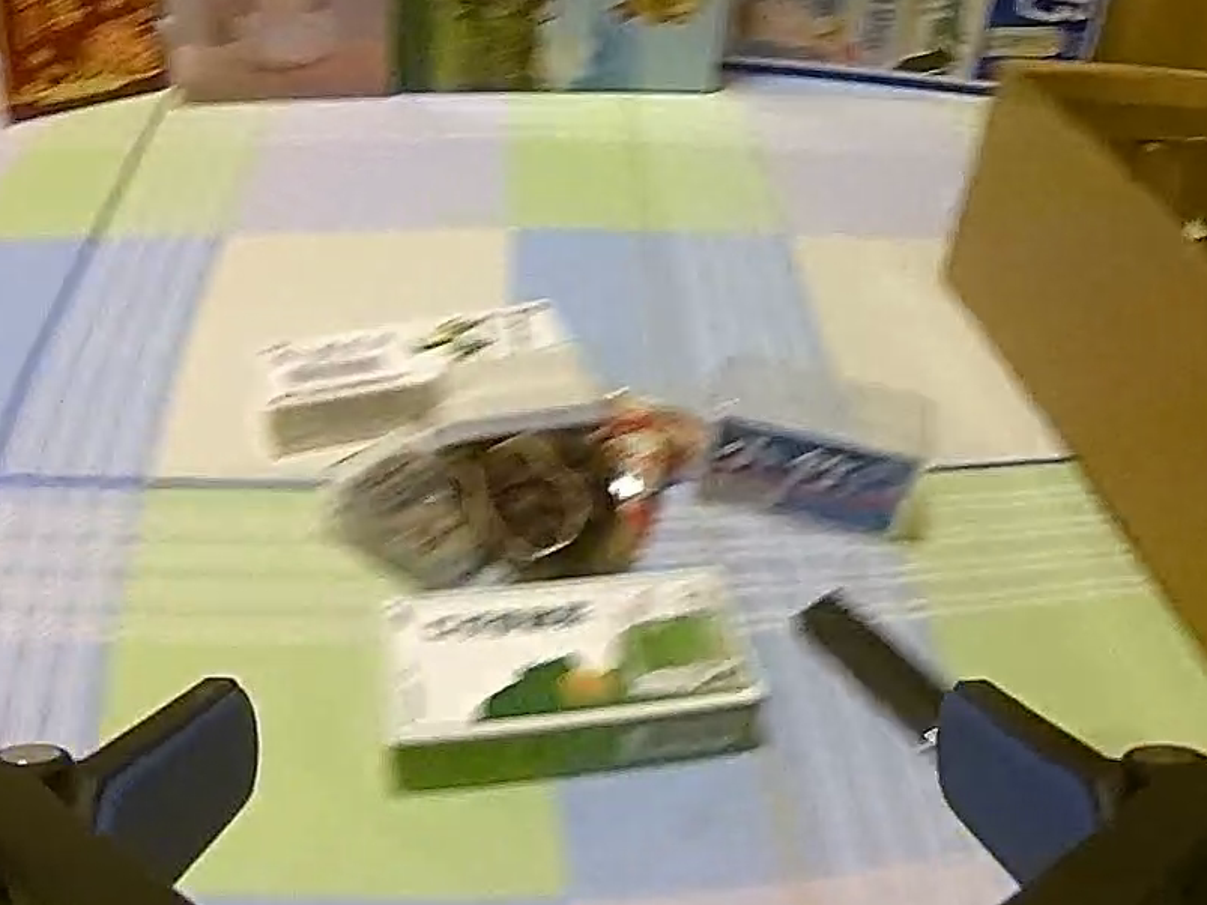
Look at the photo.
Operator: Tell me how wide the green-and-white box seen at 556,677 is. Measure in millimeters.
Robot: 62 millimeters
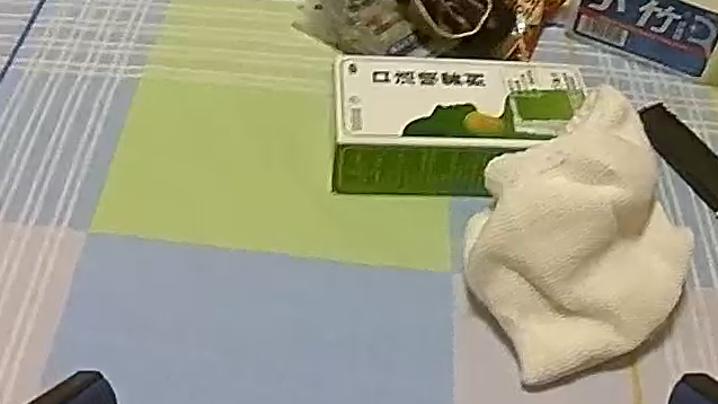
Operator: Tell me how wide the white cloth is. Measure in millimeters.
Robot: 75 millimeters
